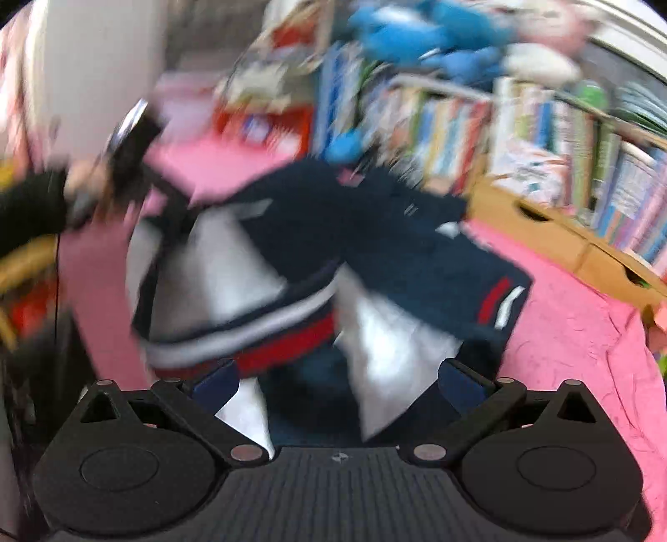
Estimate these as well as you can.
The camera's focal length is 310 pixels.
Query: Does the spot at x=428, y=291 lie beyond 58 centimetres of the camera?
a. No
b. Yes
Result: a
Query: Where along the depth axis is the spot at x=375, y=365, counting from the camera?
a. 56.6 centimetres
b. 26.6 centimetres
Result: b
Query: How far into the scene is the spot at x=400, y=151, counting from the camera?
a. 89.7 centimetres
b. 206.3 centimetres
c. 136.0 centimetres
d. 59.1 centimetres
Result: d
